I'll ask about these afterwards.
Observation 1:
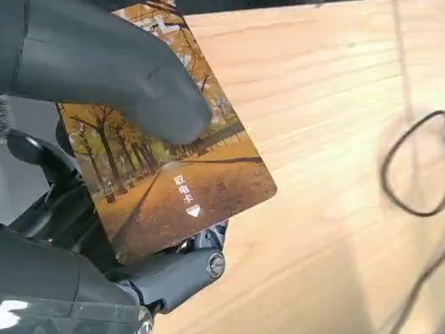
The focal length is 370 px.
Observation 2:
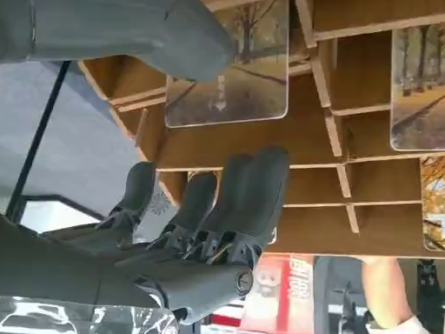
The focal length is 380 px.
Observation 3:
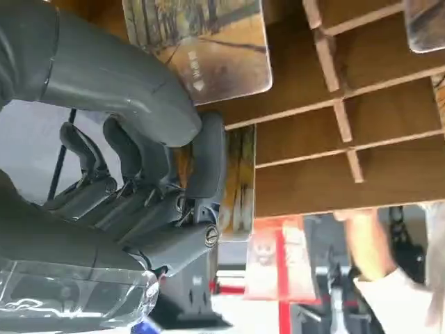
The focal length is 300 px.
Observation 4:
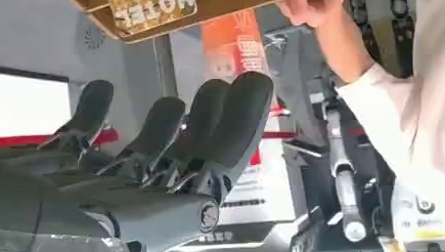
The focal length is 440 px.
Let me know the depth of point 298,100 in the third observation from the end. around 197mm
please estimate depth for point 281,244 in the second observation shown around 221mm
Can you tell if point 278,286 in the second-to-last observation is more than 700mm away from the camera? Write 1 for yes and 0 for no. 0
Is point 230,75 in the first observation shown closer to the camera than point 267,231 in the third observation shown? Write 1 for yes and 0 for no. 1
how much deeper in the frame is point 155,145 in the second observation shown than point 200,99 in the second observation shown around 50mm
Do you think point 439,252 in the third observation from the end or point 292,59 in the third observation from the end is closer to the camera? point 292,59 in the third observation from the end
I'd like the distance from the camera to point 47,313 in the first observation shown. around 73mm
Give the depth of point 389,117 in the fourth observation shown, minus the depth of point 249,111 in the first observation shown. 554mm
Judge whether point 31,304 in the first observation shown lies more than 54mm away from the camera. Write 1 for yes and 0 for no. 1
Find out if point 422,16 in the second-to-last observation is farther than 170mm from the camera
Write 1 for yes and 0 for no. 0
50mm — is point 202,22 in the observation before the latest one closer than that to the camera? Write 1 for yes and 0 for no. 0
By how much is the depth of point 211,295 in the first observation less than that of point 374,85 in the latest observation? 539mm
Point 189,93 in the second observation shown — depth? around 164mm
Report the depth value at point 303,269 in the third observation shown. around 362mm
